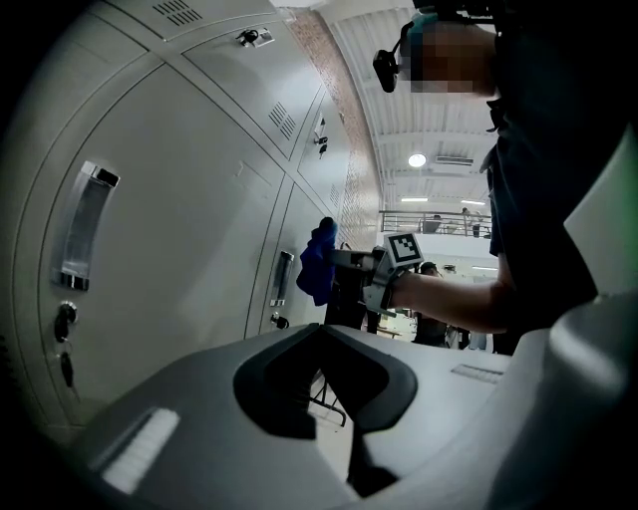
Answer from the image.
Input: If I'm looking through this camera, how far away is the cloth at x=317, y=262 in metres?
Output: 0.28
Input: If I'm looking through this camera, how far away is the spot at x=308, y=206 in metres?
Output: 0.35
Input: If I'm looking through this camera, how far away is the spot at x=415, y=256 in metres?
Output: 0.25
Input: If I'm looking through this camera, how far away is the spot at x=418, y=202 in metres?
Output: 5.26
